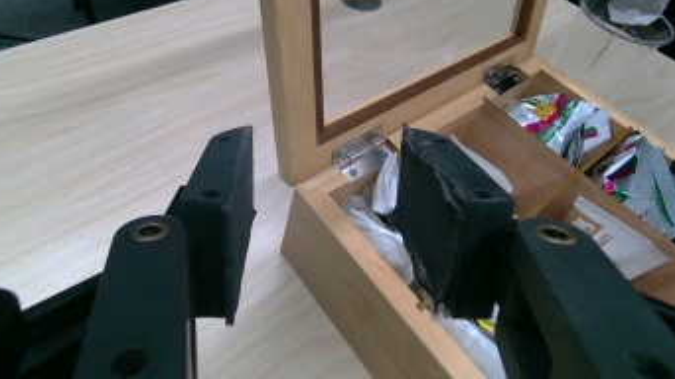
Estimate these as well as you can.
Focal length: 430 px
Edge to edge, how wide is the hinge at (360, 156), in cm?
2.0 centimeters.
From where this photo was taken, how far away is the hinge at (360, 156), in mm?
237 millimeters.
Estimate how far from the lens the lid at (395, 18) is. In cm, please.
22.5 centimeters.
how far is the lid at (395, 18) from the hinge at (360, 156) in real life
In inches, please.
3.0 inches.
